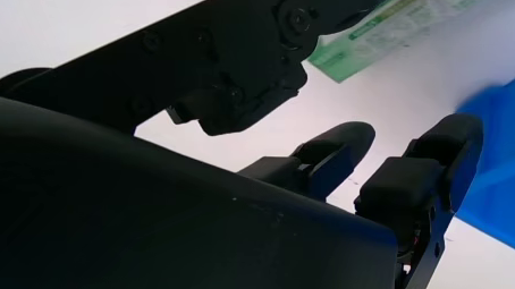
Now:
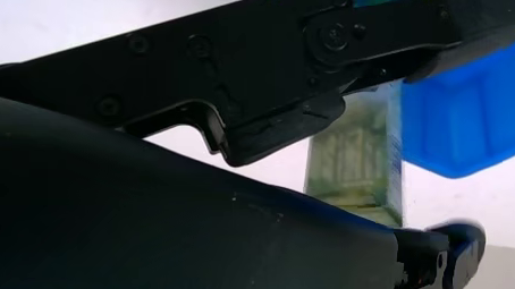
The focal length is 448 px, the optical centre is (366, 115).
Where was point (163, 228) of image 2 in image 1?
on the gripper
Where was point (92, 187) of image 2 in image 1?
on the gripper
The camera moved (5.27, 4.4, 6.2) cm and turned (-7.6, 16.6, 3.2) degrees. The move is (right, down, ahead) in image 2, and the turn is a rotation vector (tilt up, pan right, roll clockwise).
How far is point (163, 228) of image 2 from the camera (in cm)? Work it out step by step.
Same point in image 1: it moves with the camera, so can't triangulate
Depth by eye ≈ 5.7 cm
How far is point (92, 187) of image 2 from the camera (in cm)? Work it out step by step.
Same point in image 1: it moves with the camera, so can't triangulate
Depth by eye ≈ 5.2 cm
